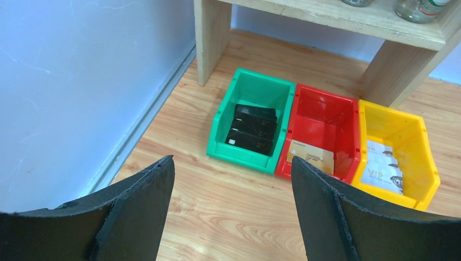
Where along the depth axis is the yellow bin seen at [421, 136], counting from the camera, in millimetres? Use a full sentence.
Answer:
From the lens, the yellow bin seen at [421, 136] is about 408 mm away.
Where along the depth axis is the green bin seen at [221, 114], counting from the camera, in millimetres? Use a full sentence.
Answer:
From the lens, the green bin seen at [221, 114] is about 397 mm away.
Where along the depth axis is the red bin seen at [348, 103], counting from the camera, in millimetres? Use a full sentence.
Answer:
From the lens, the red bin seen at [348, 103] is about 449 mm away.
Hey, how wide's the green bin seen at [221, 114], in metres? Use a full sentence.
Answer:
To grasp the green bin seen at [221, 114], the gripper must open about 0.120 m.
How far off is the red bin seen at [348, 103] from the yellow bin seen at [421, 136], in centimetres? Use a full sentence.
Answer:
The red bin seen at [348, 103] lies at a distance from the yellow bin seen at [421, 136] of about 13.3 cm.
